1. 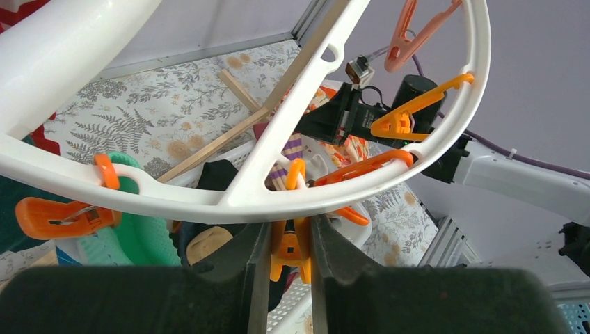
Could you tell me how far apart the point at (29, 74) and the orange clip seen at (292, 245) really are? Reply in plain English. My estimate is 10.5 centimeters.
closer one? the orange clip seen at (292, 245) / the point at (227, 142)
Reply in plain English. Closer: the orange clip seen at (292, 245)
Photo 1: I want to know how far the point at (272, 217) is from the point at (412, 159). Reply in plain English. 7.5 centimeters or so.
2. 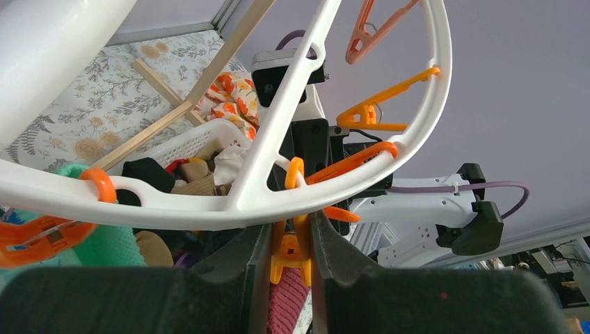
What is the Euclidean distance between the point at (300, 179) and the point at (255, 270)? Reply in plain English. Somewhere around 5.1 centimeters.
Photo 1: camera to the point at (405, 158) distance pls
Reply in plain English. Close to 13.7 centimeters.
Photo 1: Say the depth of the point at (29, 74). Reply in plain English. 8.7 centimeters or so.
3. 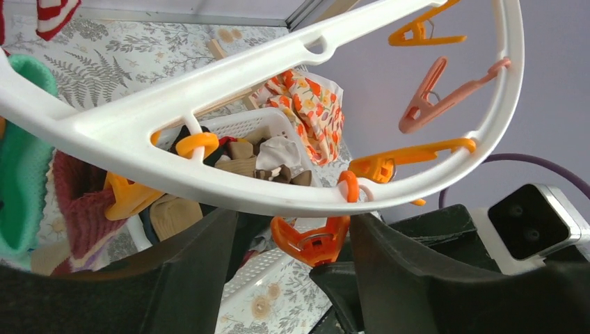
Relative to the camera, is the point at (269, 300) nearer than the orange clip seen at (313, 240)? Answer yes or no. no
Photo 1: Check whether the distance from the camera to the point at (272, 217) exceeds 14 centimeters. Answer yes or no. no
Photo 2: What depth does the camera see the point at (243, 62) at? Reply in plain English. It's about 93.9 centimeters away.
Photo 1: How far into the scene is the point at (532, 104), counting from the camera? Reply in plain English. The depth is 64.9 centimeters.
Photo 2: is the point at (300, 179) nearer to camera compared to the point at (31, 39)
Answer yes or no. no
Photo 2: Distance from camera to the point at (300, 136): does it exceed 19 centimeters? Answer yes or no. yes
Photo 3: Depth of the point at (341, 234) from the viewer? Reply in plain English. That's 14.3 centimeters.
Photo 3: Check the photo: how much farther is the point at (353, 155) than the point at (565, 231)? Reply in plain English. 77.5 centimeters behind.
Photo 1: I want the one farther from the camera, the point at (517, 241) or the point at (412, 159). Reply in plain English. That's the point at (517, 241).
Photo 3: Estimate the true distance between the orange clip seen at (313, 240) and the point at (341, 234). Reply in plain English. Somewhere around 1.6 centimeters.
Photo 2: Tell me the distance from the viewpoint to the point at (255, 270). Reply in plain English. 7.3 centimeters or so.
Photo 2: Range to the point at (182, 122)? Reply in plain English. Somewhere near 63.9 centimeters.
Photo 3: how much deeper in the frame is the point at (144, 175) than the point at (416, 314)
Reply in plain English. Roughly 2.7 centimeters.
